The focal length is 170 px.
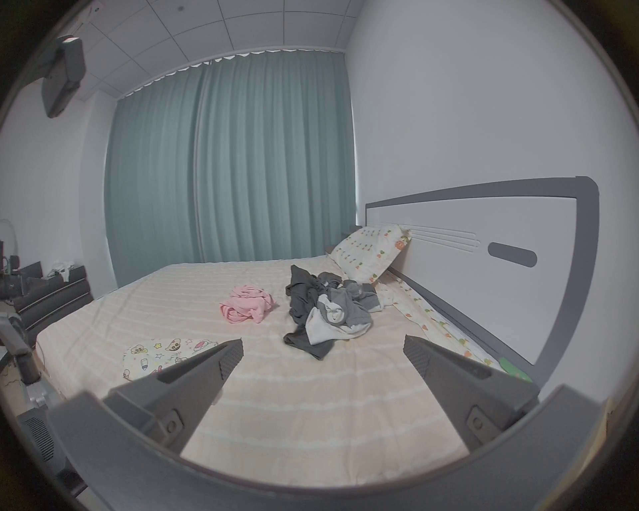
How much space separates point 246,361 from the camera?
1.283 feet

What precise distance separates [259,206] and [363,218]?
104.7 cm

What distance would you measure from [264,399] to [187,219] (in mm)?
1921

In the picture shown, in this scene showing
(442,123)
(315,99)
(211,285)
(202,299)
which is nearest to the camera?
(442,123)

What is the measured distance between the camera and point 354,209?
182.8 centimetres

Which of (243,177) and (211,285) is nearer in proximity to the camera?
(211,285)

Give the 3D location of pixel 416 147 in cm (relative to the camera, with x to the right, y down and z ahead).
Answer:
(48.0, -53.3, 68.7)

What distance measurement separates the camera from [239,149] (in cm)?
149.6

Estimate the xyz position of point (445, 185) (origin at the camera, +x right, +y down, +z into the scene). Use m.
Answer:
(0.492, -0.275, 0.546)

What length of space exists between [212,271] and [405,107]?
66.24 inches

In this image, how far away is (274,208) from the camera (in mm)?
1690

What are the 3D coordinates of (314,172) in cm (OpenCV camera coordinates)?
(-5.0, -86.8, 167.8)

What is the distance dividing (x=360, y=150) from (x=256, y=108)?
1198mm

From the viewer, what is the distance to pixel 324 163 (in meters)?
1.70

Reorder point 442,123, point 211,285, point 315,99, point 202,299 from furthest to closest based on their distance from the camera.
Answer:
point 315,99, point 211,285, point 202,299, point 442,123

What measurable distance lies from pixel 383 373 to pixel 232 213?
5.857ft

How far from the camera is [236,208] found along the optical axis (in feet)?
5.36

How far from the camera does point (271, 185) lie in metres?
1.63

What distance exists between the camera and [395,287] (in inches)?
33.12

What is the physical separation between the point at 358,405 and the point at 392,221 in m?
0.97

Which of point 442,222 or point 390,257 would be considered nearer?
point 442,222

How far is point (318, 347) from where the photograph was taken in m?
0.43

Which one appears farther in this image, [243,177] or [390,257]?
[243,177]
